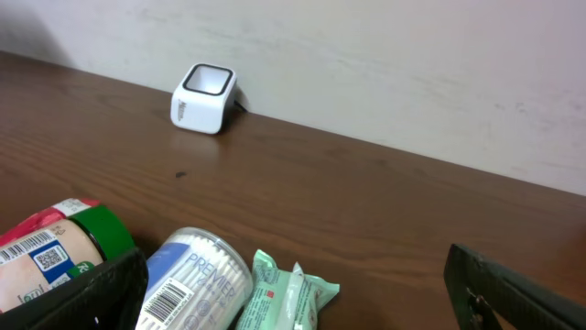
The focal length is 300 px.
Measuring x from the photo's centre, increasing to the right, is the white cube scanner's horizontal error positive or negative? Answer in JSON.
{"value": "negative"}
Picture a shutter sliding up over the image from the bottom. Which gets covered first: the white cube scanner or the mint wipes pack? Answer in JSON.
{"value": "the mint wipes pack"}
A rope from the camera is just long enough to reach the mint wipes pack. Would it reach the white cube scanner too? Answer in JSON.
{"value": "no"}
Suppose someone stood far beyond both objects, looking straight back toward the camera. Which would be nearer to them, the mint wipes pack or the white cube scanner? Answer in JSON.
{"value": "the white cube scanner"}
